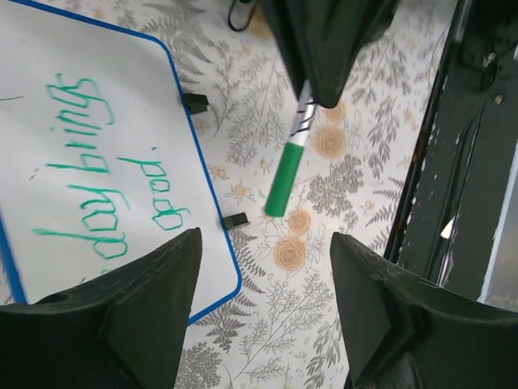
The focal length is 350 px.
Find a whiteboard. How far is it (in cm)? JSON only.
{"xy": [96, 185], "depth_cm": 28.2}
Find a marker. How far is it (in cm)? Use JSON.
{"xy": [285, 177], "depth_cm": 19.2}
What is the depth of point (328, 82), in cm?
17.7
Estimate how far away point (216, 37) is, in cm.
43.0
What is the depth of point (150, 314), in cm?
9.4
